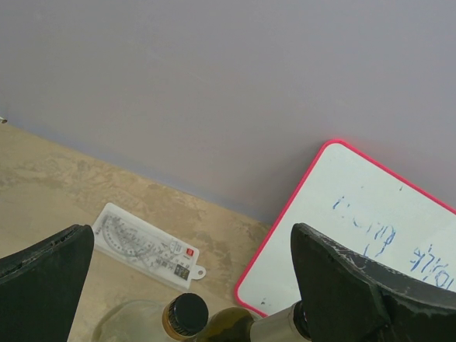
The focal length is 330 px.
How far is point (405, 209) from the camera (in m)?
0.516
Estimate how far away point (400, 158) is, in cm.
51.6
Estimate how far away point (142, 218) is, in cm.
55.9
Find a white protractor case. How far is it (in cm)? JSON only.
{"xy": [135, 242], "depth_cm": 52.6}
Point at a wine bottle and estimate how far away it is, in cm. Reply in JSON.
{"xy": [235, 336], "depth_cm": 29.2}
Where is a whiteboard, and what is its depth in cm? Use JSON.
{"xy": [354, 200], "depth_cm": 51.1}
